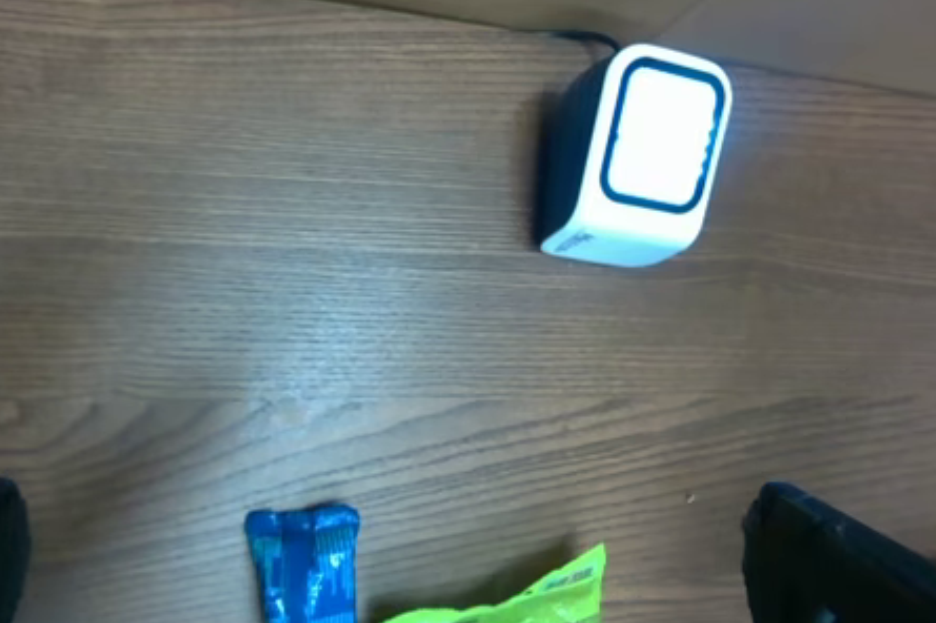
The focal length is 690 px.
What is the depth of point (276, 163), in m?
0.42
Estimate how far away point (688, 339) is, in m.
0.48
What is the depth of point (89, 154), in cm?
39.0
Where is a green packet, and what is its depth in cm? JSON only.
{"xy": [545, 621], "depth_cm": 39.0}
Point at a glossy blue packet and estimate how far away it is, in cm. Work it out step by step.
Position in the image: (301, 539)
Opposite edges: (259, 579), (354, 579)
Size in pixels = 354 − 259 = 95 px
Real size ≈ 5.0 cm
Distance = focal length × real size / size in pixels = 690 × 5.0 / 95 = 36.3 cm
